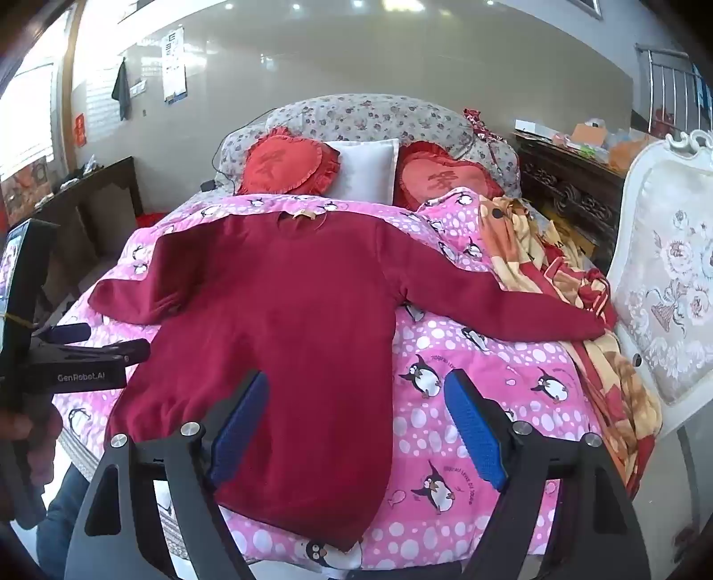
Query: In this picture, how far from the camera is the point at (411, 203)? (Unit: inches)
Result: The camera is 37.6 inches from the point at (411, 203).
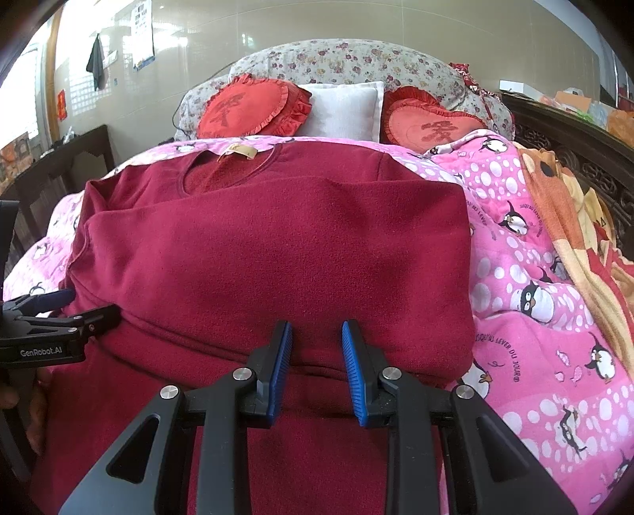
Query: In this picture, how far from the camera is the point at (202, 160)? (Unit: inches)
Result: The camera is 9.5 inches from the point at (202, 160).
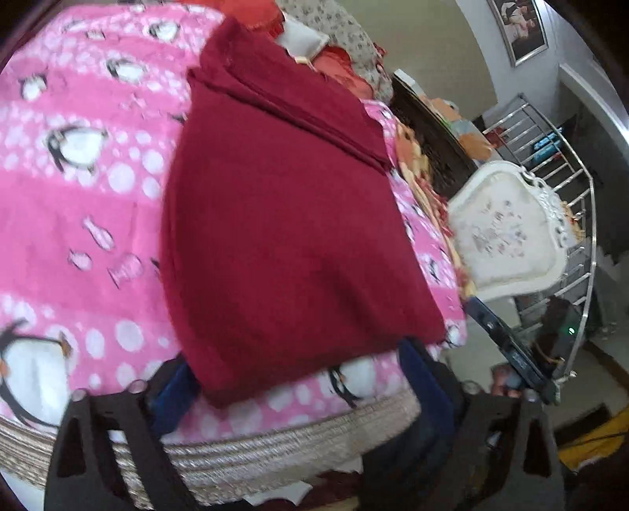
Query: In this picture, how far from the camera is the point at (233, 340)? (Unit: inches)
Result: The camera is 4.2 inches from the point at (233, 340).
